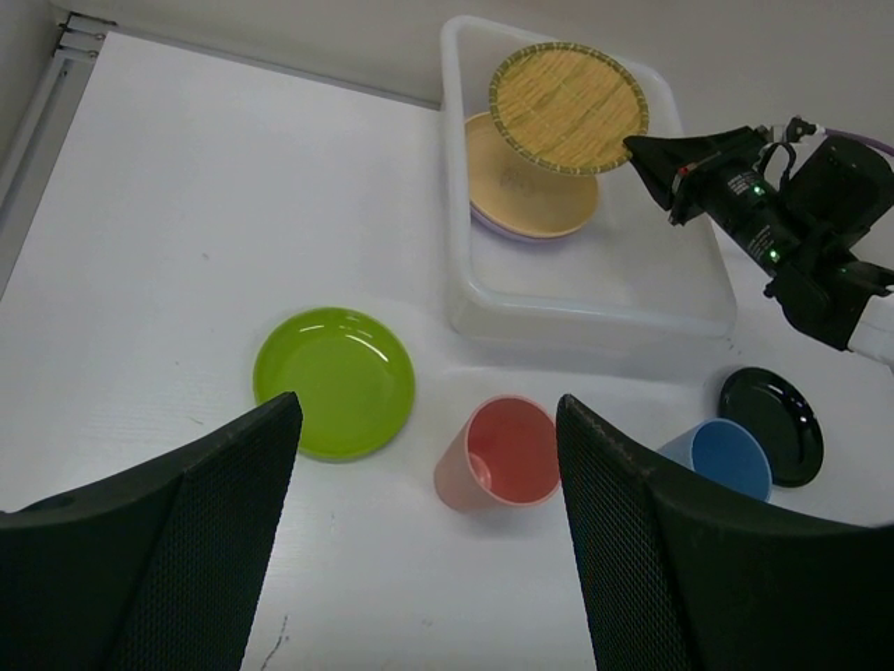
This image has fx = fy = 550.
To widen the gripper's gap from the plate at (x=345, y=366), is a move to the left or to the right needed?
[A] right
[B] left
[A] right
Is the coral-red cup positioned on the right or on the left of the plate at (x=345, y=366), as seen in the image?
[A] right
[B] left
[A] right
